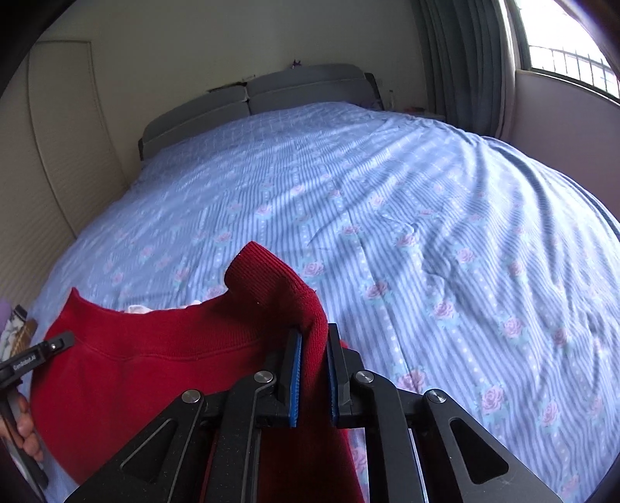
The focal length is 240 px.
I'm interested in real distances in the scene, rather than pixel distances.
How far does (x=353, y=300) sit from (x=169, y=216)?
39.9cm

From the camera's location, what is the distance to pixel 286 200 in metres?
0.329

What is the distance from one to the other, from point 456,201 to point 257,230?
263mm

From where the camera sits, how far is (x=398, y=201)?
0.946 ft

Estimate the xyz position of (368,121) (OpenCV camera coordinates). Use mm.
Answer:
(240, -627, 874)

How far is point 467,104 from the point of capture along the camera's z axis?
1.152 m

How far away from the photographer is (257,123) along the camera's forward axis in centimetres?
106.0

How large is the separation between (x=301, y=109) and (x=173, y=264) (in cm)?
124.4

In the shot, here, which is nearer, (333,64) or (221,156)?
(221,156)

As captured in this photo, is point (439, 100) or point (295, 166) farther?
point (439, 100)

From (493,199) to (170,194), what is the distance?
2.262 ft

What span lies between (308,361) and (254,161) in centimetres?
57.3

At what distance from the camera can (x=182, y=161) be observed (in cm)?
96.9

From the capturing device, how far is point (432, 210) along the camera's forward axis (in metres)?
0.264

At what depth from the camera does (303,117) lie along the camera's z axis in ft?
3.432

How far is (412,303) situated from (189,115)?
1.833 m

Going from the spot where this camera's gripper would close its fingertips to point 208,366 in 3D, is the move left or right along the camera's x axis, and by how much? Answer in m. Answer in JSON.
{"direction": "left", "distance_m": 0.066}

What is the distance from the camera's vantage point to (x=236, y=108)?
51.51 inches

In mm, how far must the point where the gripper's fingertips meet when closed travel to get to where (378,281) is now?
95

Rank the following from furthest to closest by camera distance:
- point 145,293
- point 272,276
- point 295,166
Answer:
point 295,166 → point 145,293 → point 272,276

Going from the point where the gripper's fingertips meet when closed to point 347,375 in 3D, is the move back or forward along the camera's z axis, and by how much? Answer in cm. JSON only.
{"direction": "back", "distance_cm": 5.5}

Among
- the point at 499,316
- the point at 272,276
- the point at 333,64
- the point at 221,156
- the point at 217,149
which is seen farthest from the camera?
the point at 333,64

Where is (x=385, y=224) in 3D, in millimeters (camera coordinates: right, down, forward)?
(82, -47, 257)

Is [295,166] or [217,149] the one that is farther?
[217,149]

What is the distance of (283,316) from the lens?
0.367 ft

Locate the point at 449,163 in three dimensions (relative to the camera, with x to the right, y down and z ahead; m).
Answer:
(0.258, -0.194, 0.366)

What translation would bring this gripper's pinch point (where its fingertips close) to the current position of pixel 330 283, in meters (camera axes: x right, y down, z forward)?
(0.014, -0.021, 0.082)
